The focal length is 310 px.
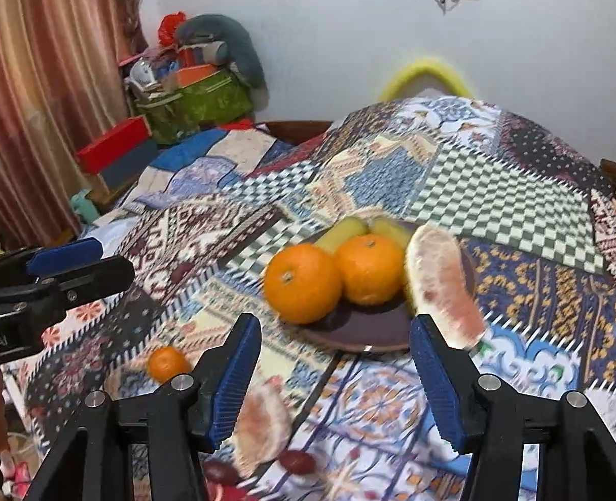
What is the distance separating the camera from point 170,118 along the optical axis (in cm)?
143.1

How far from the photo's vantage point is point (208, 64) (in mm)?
1374

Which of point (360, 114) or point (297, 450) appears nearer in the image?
point (297, 450)

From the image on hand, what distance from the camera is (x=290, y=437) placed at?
200 mm

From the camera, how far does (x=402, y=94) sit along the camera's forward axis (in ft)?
4.078

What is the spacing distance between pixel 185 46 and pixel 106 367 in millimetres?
1694

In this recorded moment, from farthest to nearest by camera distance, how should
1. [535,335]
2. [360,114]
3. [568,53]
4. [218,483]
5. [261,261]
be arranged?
1. [568,53]
2. [360,114]
3. [261,261]
4. [535,335]
5. [218,483]

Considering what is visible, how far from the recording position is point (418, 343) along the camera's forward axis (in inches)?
4.02

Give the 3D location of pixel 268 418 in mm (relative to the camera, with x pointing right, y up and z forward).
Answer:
(-30, -119, 200)

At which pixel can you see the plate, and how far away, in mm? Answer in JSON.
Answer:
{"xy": [368, 332], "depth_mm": 246}

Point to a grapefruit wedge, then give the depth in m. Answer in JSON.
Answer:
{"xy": [440, 284], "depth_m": 0.221}

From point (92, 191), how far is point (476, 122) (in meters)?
1.279

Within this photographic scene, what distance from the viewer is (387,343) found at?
0.223 metres

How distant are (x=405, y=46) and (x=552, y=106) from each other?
2.281 ft

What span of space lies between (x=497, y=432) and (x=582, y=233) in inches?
16.06

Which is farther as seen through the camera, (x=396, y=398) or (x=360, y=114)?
(x=360, y=114)

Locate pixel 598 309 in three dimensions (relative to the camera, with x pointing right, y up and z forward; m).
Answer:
(0.266, -0.057, 0.192)

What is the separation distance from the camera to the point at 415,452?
170 mm

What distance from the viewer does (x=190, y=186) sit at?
879 mm
